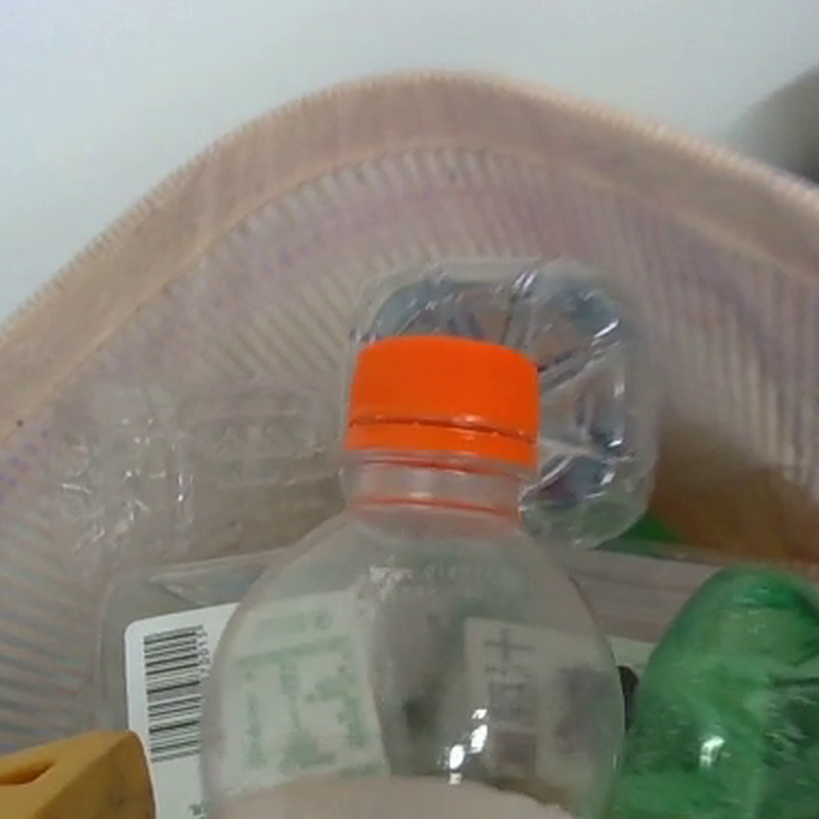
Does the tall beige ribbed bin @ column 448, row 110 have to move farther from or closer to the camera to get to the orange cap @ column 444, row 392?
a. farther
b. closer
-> b
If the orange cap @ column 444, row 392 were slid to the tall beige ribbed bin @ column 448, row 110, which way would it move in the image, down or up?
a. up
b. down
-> a
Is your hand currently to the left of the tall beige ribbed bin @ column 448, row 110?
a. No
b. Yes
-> a
